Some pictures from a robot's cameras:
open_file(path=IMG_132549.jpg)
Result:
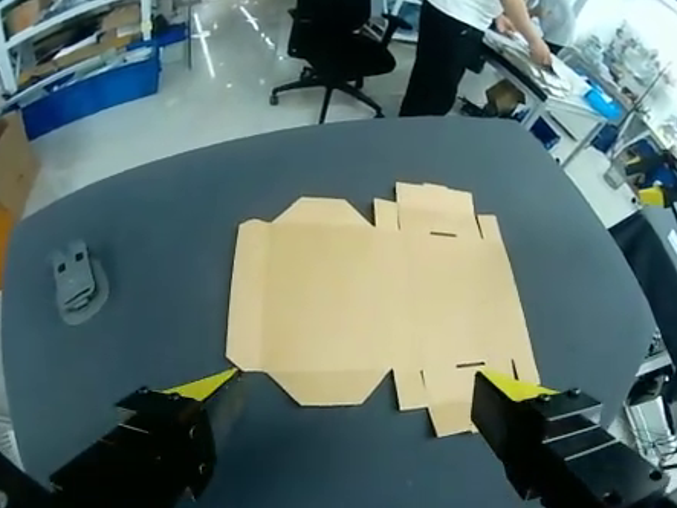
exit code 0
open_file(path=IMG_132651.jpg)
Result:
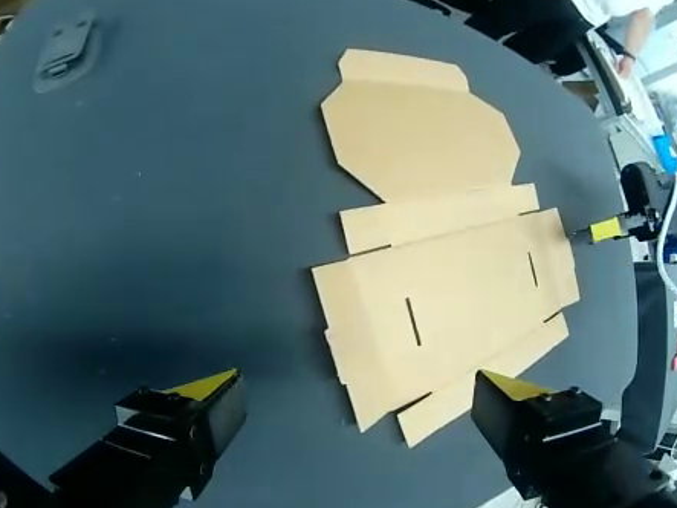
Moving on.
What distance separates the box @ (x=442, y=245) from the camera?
30.2 cm
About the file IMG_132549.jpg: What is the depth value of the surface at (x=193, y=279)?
35.3 cm
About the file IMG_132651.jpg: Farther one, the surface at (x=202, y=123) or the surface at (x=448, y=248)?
the surface at (x=448, y=248)
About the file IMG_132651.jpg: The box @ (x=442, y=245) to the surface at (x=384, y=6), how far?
34.5 cm
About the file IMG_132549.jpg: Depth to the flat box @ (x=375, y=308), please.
37.9 cm
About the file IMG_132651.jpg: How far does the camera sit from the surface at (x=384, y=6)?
35.1 cm
